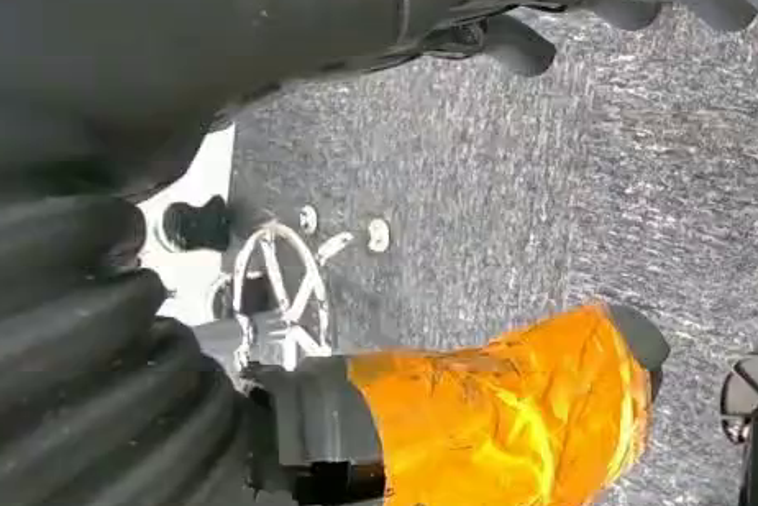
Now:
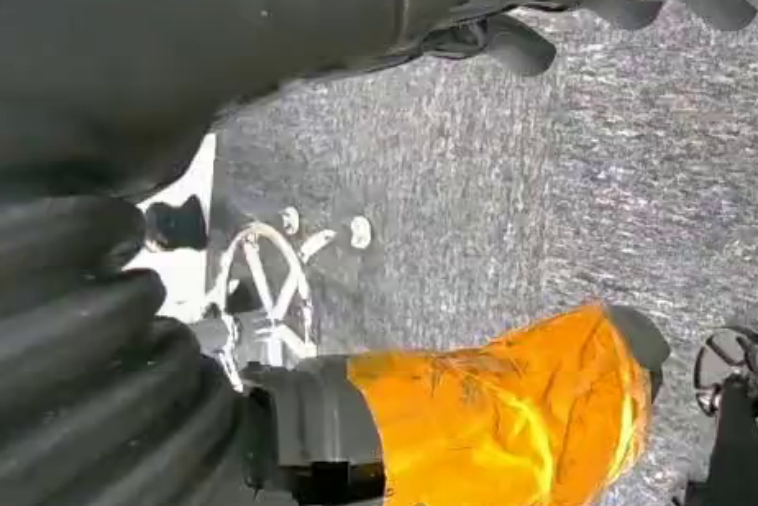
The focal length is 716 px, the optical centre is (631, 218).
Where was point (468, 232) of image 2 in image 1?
[489, 241]
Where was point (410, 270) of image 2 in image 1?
[429, 276]
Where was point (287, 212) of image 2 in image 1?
[305, 211]
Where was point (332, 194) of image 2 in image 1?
[350, 195]
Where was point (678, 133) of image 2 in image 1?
[710, 151]
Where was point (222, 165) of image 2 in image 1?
[240, 162]
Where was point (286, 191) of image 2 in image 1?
[304, 190]
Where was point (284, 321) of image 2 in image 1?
[300, 323]
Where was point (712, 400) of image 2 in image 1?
[741, 430]
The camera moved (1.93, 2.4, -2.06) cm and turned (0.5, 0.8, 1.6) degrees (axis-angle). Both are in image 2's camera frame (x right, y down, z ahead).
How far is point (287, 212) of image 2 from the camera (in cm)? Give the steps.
Match in image 1: (305, 211)
Lens distortion: small
Without the rotation = (305, 211) rotated by (-0.5, -0.8, -1.6) degrees = (293, 227)
Shift in y = 227 - 212 = 15 px
Pixels from centre = 227 - 218 = 9 px
Depth = (focal length · move down - pixels from centre · move ahead) / shift = (716 · 2.4 - 9 · (-2.06)) / 15 = (1718.4 - (-18.54)) / 15 = 1736.94 / 15 = 115.8 cm
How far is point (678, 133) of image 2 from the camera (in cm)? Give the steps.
Match in image 1: (710, 151)
Lens distortion: small
Without the rotation = (710, 151) rotated by (-0.5, -0.8, -1.6) degrees = (698, 155)
Shift in y = 155 - 133 = 22 px
Pixels from centre = 155 - 218 = -63 px
Depth = (focal length · move down - pixels from centre · move ahead) / shift = (716 · 2.4 - (-63) · (-2.06)) / 22 = (1718.4 - 129.78) / 22 = 1588.62 / 22 = 72.2 cm
